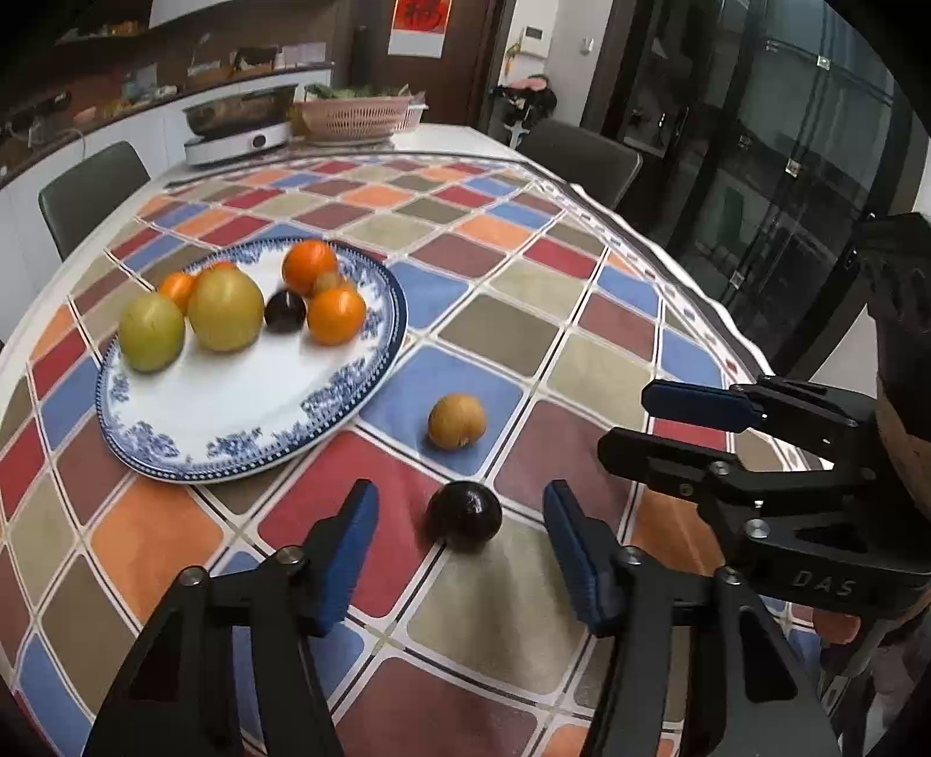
In standard image coordinates, where y grows downward, which of the dark fruit at (464, 513) or the big yellow fruit at (227, 303) has the smaller y value?

the big yellow fruit

To get the big yellow fruit at (227, 303) sliding toward the dark fruit at (464, 513), which side of it do I hit, left or right, camera view?

left

Which way would a fan aimed from the dark fruit at (464, 513) at the big yellow fruit at (227, 303) push the air, left or right as seen by the camera?

left

Which way should a virtual pan shift the view, left or right, so that the plate at (215, 416) drifts toward the centre?

left

